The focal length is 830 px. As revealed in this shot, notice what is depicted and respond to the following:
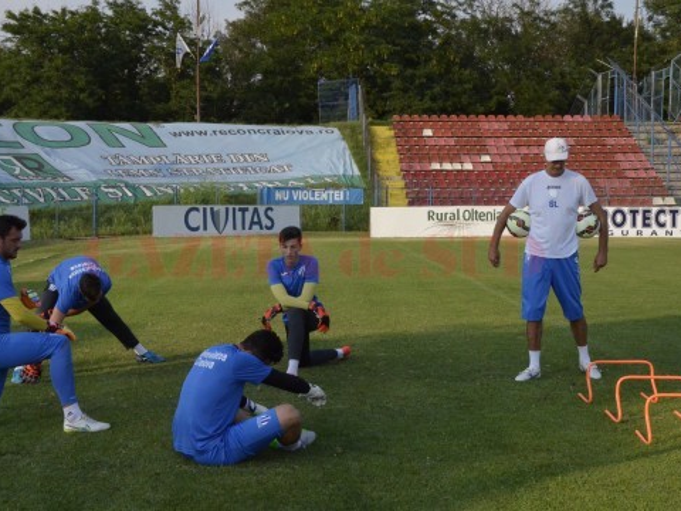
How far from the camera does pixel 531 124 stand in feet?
139

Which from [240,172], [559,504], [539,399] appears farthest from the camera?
[240,172]

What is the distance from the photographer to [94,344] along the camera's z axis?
9.65 metres

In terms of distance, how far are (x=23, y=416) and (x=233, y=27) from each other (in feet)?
197

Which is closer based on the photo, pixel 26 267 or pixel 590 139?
pixel 26 267

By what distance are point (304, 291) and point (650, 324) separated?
506cm

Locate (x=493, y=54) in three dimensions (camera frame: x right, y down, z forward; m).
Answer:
(11.02, -14.53, 60.42)

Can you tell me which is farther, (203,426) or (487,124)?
(487,124)

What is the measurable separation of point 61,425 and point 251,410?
1513mm

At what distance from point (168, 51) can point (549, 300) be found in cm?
4623

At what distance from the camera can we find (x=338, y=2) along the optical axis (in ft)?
188

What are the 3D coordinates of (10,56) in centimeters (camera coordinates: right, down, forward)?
(-2042, -1234, 5074)

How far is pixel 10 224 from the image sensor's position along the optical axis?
239 inches

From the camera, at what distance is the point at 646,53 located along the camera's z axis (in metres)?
63.2

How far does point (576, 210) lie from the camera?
25.1 feet

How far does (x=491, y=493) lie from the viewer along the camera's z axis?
4820 millimetres

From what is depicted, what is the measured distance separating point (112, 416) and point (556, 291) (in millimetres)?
4046

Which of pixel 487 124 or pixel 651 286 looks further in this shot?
pixel 487 124

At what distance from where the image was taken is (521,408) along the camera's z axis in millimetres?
6656

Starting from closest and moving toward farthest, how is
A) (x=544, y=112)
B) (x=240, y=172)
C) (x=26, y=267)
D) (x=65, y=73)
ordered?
(x=26, y=267), (x=240, y=172), (x=65, y=73), (x=544, y=112)

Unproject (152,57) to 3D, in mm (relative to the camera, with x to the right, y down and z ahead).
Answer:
(-12484, -13144, 54716)

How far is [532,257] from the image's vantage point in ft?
25.3

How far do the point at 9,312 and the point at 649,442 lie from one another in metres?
4.61
